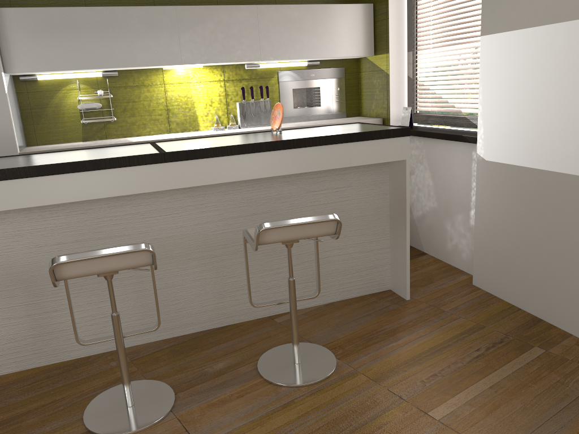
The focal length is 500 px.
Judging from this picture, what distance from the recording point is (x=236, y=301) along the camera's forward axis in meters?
3.12

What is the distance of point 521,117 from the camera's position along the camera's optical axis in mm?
2876

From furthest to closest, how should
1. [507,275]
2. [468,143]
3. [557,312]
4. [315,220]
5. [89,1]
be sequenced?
[89,1] → [468,143] → [507,275] → [557,312] → [315,220]

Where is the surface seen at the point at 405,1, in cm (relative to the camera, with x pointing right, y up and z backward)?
(97, 181, -421)

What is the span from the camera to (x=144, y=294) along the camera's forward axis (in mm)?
2910

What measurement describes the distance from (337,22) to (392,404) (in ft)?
10.5

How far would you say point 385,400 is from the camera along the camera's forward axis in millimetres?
2305

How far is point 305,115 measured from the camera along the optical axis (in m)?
4.70

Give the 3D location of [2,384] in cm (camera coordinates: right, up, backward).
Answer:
(-151, -88, -264)

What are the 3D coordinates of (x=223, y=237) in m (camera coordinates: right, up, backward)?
(-0.39, -0.12, -3.00)

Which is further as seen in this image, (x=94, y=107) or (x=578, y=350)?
(x=94, y=107)

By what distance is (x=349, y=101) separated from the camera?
4.84 metres

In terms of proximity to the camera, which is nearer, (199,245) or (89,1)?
(199,245)

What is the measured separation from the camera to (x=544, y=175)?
9.13ft

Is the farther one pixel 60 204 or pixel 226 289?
pixel 226 289

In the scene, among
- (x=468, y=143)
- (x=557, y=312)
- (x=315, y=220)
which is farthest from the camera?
(x=468, y=143)

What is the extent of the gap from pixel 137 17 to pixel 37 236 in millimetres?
1939

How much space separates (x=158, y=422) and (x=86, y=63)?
2.66 m

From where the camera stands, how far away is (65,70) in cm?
365

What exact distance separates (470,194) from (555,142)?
0.91 m

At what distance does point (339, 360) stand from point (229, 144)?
4.29 ft

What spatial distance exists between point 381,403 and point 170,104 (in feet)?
10.0

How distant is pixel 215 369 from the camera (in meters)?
2.65
